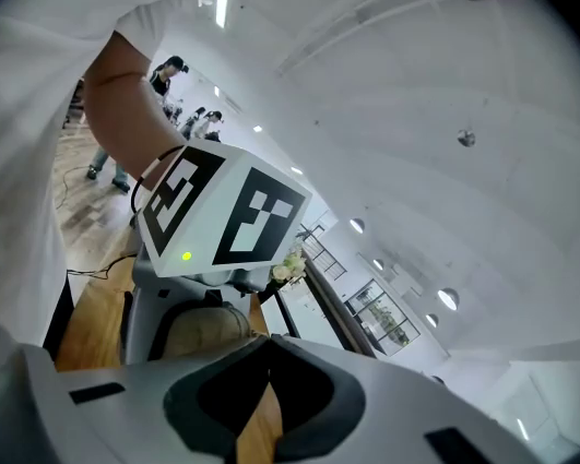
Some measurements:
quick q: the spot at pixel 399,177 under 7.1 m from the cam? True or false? true
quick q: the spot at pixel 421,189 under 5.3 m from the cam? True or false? true
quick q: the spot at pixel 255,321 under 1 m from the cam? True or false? true
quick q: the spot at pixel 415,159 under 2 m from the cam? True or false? false
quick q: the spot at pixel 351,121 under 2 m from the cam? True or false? false
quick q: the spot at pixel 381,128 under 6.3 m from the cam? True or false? true
